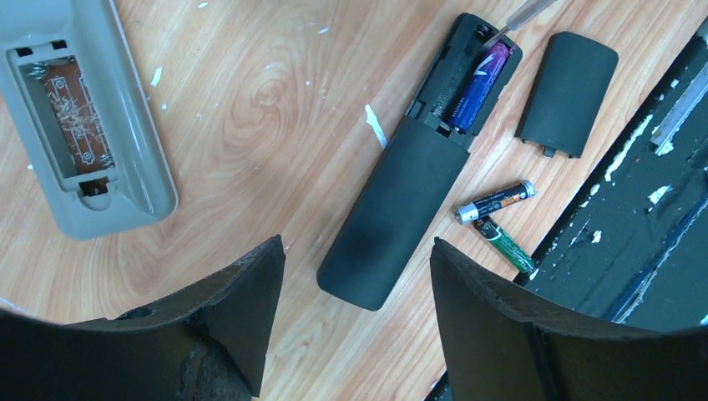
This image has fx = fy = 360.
Is the black base rail @ column 634, row 251 less than 9 centimeters from the camera?

No.

How far back from the lens is the black cover @ column 568, row 93?

Around 18.1 centimeters.

Quick one: depth of the black remote control @ column 391, row 210?

Around 17.6 centimeters.

Distance of the grey remote @ column 83, row 125 from the lens?

Around 15.3 centimeters.

Let me know the depth of the surface at column 334, row 18.

Around 16.7 centimeters.

Determine whether the surface at column 616, row 229 is positioned at a distance of less than 50 centimeters from the camera.

Yes.

Distance of the black remote control @ column 391, row 210 relative to the grey remote @ column 83, row 125?

Around 14.1 centimeters.

please estimate depth for the surface at column 204, row 131

Around 17.0 centimeters.

